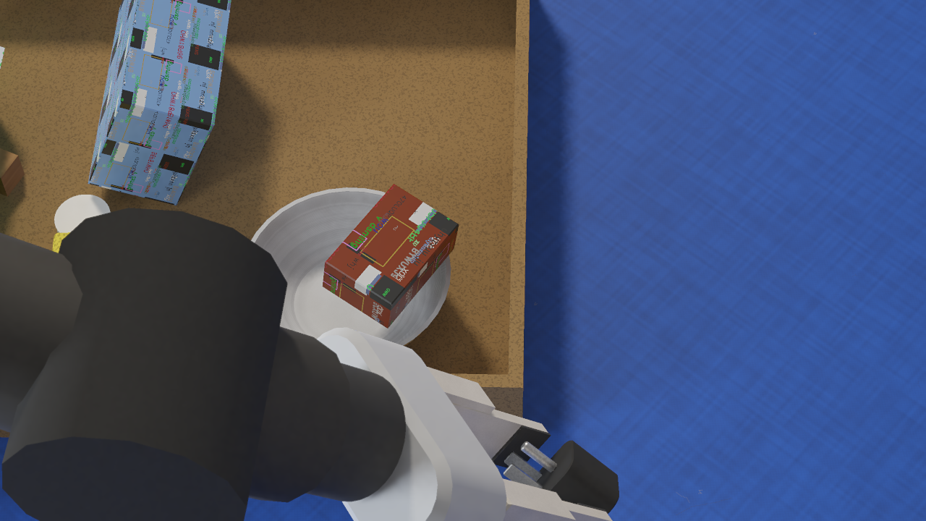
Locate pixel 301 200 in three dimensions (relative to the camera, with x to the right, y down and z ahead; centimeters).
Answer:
(-10.9, -4.0, 127.6)

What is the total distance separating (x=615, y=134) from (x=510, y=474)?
0.56 metres

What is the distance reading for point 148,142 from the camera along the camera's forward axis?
4.148ft

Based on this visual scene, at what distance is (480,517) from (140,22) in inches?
25.34

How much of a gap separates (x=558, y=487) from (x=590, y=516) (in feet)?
0.08

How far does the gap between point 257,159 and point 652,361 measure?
321 millimetres

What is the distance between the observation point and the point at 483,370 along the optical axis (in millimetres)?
1244

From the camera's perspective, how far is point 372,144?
4.435 ft

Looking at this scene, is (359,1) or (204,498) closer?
(204,498)

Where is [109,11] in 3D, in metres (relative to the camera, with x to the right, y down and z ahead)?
(-0.267, -0.189, 1.429)

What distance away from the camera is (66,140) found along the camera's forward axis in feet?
4.46

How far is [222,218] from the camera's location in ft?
4.32

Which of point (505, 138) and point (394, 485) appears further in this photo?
point (505, 138)

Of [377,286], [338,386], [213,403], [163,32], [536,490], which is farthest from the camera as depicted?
[163,32]

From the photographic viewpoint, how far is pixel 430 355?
1.25 metres

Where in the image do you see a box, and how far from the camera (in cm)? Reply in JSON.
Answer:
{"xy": [390, 255], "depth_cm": 120.6}

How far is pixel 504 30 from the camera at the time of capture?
1.41m

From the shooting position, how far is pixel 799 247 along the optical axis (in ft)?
4.26
